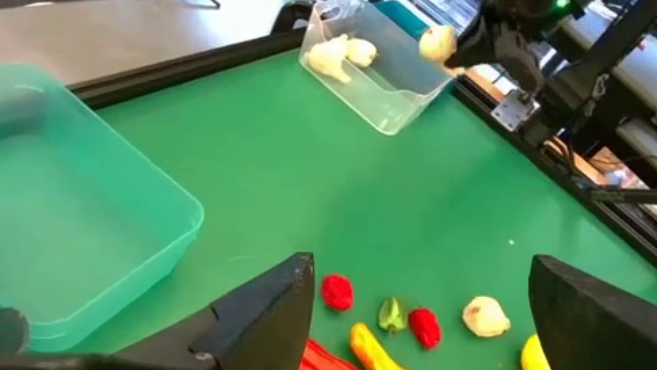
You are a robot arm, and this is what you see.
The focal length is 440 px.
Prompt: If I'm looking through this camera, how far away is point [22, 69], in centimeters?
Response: 35.0 cm

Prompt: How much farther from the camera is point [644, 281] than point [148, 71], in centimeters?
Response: 17.8 cm

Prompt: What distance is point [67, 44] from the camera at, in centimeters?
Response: 175.6 cm

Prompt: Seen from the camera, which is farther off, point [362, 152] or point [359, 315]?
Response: Point [362, 152]

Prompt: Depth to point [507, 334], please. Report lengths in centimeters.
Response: 45.6 cm

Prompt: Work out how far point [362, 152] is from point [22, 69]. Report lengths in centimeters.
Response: 34.6 cm

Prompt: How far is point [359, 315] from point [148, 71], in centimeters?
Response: 32.7 cm

